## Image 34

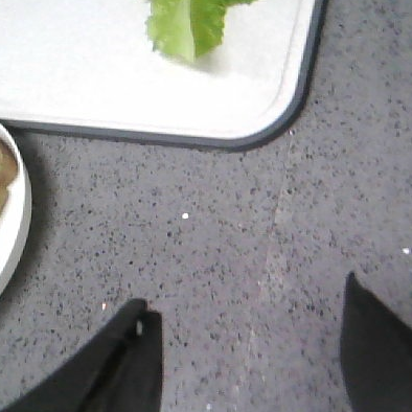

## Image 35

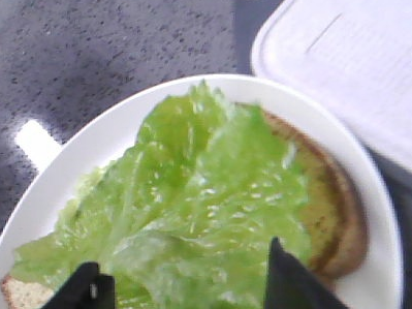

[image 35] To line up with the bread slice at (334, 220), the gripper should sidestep right.
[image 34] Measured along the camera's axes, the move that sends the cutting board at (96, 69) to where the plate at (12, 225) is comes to 4.1 cm left, 10.8 cm down and 4.2 cm back.
